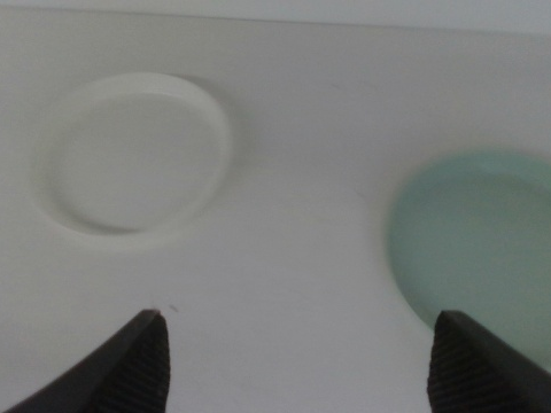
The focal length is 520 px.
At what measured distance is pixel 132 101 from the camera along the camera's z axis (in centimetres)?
52.3

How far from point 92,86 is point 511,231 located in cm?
41.6

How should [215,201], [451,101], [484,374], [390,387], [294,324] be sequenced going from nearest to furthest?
[484,374], [390,387], [294,324], [215,201], [451,101]

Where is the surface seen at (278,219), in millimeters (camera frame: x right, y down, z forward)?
(2, 11, 449)

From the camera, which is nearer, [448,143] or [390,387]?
[390,387]

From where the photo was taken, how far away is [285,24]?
1.851 feet

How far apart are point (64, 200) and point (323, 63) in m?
0.285

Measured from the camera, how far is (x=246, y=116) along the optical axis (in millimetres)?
506

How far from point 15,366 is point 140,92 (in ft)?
0.914

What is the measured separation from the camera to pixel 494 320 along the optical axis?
1.290 feet

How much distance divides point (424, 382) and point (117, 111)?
37.2 centimetres

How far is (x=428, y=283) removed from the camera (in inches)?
16.17

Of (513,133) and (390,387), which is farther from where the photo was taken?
(513,133)

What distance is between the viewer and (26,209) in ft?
1.537

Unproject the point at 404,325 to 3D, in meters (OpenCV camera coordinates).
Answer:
(0.098, 0.091, 0.397)

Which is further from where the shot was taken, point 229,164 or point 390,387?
point 229,164

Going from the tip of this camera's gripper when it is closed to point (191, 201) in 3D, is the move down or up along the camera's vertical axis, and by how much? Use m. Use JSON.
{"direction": "up", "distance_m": 0.036}

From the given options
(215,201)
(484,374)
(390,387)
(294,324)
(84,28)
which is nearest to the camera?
(484,374)

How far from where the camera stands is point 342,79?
522mm

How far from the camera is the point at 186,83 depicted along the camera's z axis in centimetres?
51.9

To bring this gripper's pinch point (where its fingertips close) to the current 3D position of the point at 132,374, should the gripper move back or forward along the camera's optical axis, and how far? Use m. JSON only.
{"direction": "back", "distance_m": 0.027}

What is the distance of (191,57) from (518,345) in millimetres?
406

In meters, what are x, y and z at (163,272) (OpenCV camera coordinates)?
(-0.093, 0.055, 0.431)

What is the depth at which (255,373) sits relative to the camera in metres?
0.387

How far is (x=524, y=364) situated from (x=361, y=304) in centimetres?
32.1

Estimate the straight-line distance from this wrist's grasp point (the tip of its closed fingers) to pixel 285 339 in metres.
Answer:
0.288

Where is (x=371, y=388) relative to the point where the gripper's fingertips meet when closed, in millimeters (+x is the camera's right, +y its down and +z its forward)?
(63, 100, 258)
